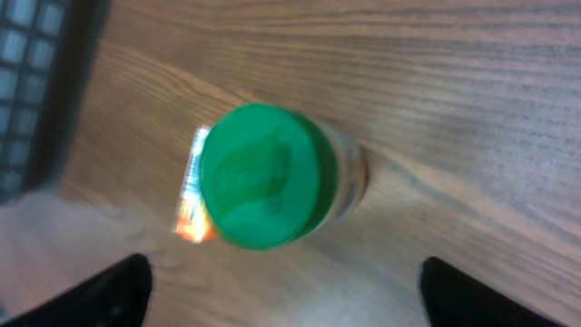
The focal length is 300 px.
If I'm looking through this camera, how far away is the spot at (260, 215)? 12.6 cm
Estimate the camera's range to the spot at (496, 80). 15.7 cm
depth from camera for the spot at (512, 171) 15.2 cm
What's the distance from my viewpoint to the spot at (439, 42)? 17.0 cm
